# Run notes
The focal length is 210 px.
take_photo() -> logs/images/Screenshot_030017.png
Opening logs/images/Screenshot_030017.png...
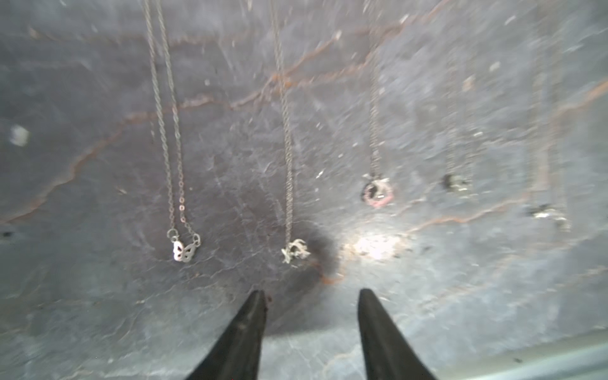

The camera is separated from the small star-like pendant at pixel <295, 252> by 4 inches.
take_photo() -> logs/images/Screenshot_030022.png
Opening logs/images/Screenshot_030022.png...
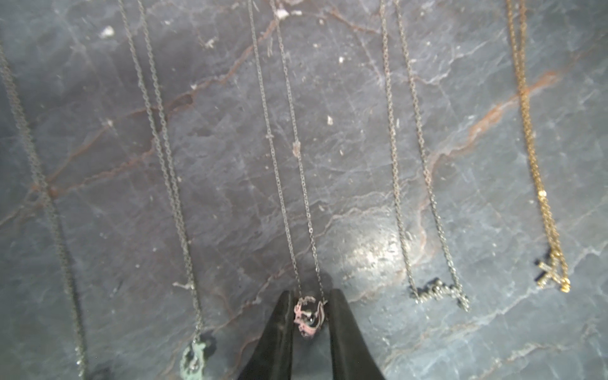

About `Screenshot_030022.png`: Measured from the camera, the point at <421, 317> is 4 inches away.
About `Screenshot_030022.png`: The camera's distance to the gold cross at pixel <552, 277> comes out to 4 inches.
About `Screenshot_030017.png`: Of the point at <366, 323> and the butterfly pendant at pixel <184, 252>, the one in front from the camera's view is the point at <366, 323>.
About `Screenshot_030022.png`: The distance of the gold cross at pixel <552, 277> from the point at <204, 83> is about 7 inches.
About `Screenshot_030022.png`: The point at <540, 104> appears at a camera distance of 4 inches.
